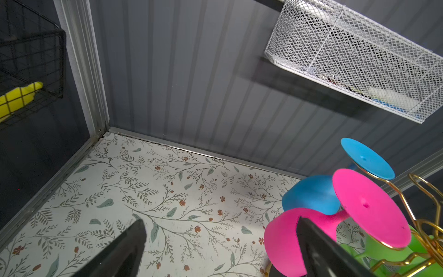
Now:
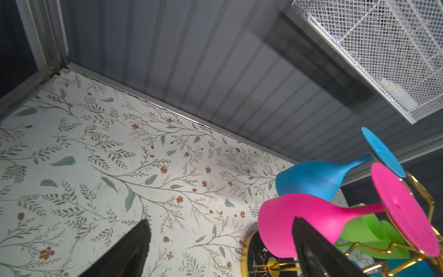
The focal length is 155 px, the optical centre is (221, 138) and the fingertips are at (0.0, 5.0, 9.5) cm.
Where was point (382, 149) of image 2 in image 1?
[369, 156]
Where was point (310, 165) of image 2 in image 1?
[308, 181]
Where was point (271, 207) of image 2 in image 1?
[275, 225]
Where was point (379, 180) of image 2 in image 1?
[341, 181]
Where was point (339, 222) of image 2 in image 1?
[328, 229]
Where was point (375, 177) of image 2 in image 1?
[335, 180]
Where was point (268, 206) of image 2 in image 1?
[272, 225]
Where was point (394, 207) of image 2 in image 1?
[356, 205]
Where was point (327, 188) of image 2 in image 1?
[327, 201]
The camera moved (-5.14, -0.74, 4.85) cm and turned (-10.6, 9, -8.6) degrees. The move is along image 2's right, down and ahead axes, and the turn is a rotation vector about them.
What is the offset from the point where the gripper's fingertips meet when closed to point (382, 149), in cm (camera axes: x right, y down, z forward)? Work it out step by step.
Match in image 1: (369, 156)
Lens distortion: small
Without the rotation = (369, 156) rotated by (10.6, -9, 8.6) degrees = (325, 144)
Shift in x = 325 - 382 = -57 px
Pixels from centre = 325 - 221 = 104 px
Depth = (focal length × move right - pixels from centre × move ahead) / shift = (155 × (-5.14) - 104 × 4.85) / (-57) = (-796.7 - 504.4) / (-57) = -1301.1 / (-57) = 22.8 cm
Right of the camera = (x - centre x) × depth / focal length = (382 - 221) × 22.8 / 155 = 23.7 cm
Down from the camera = (y - centre y) × depth / focal length = (149 - 138) × 22.8 / 155 = 1.6 cm
From the fingertips = (right, down, depth) - fingertips = (23.7, 1.6, 22.8) - (0.0, 5.0, 9.5) = (23.7, -3.4, 13.3) cm
Would closing now pinch that exact spot? no
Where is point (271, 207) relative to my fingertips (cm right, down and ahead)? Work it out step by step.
Match in image 1: (275, 225)
Lens distortion: small
Without the rotation = (275, 225) rotated by (10.6, -9, 8.6) degrees = (236, 193)
Shift in x = 236 - 271 = -35 px
Pixels from centre = 236 - 221 = 15 px
Depth = (focal length × move right - pixels from centre × move ahead) / shift = (155 × (-5.14) - 15 × 4.85) / (-35) = (-796.7 - 72.75) / (-35) = -869.45 / (-35) = 24.8 cm
Right of the camera ≈ 8.0 cm
Down from the camera ≈ 10.4 cm
From the fingertips = (right, down, depth) - fingertips = (8.0, 10.4, 24.8) - (0.0, 5.0, 9.5) = (8.0, 5.4, 15.3) cm
Would closing now pinch that exact spot? no
